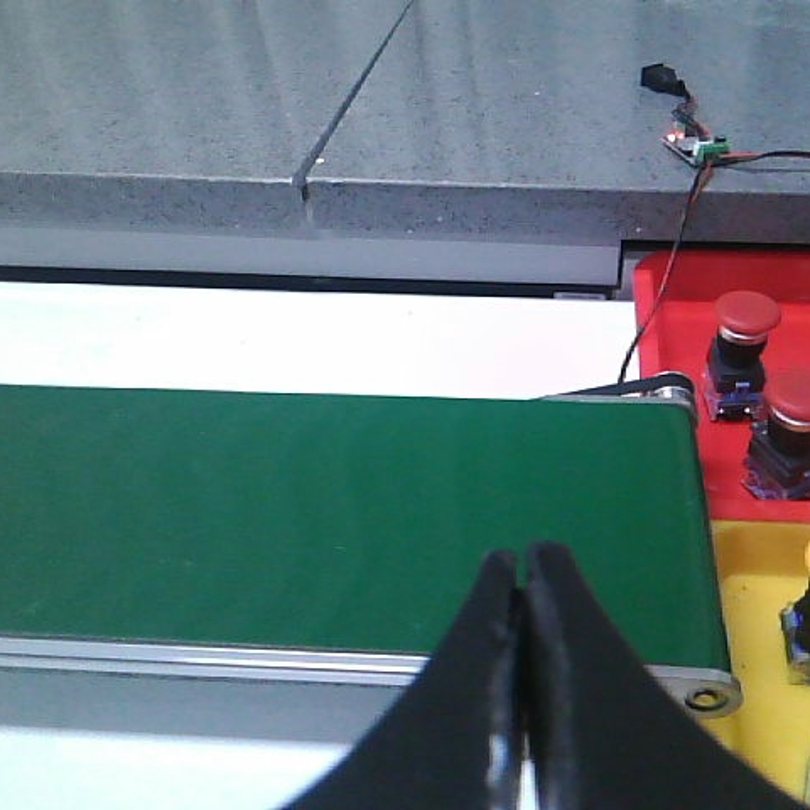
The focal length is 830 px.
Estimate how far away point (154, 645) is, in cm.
32.3
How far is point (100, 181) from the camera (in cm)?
57.3
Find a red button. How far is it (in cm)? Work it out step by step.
Pixel: (748, 313)
Edges: (716, 313), (780, 313)
Span in the image = 780 - 716 = 64 px
Physical span ≈ 3.5 cm
Distance from the camera = focal length * physical span / span in the image = 830 * 3.5 / 64 = 45.4 cm
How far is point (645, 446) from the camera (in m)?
0.400
